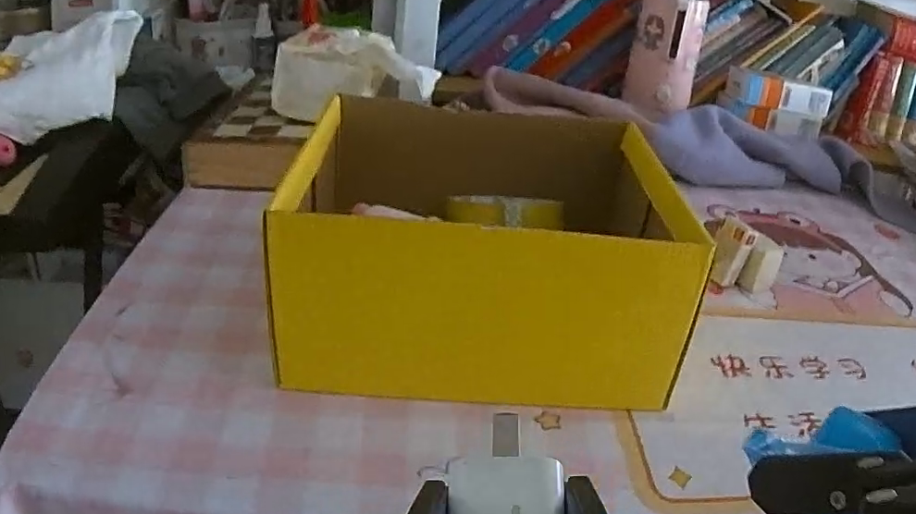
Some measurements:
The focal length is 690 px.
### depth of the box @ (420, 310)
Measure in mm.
Approximately 367 mm.

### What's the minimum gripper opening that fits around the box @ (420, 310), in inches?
Approximately 9.3 in.

